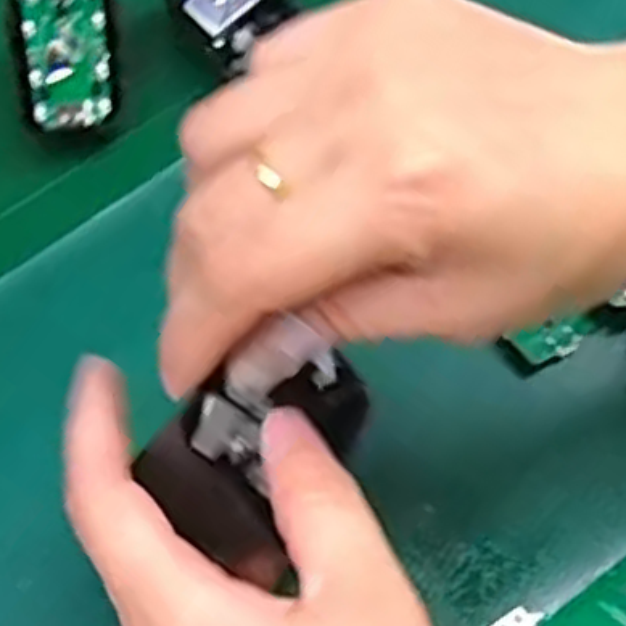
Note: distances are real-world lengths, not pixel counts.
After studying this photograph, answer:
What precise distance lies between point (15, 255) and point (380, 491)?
0.542 ft

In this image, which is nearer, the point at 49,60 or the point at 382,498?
the point at 382,498

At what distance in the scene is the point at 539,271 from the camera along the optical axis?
206mm

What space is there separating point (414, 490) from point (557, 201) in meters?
0.154

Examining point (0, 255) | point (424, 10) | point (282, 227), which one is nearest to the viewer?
point (282, 227)

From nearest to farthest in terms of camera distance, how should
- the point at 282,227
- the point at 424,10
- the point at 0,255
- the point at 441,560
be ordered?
1. the point at 282,227
2. the point at 424,10
3. the point at 441,560
4. the point at 0,255

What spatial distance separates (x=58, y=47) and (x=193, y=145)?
206 millimetres

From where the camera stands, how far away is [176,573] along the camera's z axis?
0.207 meters

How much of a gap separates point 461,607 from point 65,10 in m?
0.278

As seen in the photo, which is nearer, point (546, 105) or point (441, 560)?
point (546, 105)

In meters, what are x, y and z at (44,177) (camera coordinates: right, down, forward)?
(-0.106, -0.053, 0.399)

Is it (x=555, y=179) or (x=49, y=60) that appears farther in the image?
(x=49, y=60)

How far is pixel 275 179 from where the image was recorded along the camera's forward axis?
0.207 meters

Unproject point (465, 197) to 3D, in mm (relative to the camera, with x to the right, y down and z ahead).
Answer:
(28, -21, 194)

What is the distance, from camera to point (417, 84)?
203 millimetres

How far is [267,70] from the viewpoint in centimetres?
23.1

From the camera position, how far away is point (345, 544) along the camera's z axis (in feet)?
0.695

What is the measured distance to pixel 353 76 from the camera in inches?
8.15

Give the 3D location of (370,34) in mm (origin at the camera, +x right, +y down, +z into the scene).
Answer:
(12, -57, 215)

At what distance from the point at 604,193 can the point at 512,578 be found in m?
0.152

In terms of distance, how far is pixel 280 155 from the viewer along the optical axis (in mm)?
208

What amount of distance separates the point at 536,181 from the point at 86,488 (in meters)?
0.115

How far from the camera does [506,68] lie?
0.214m
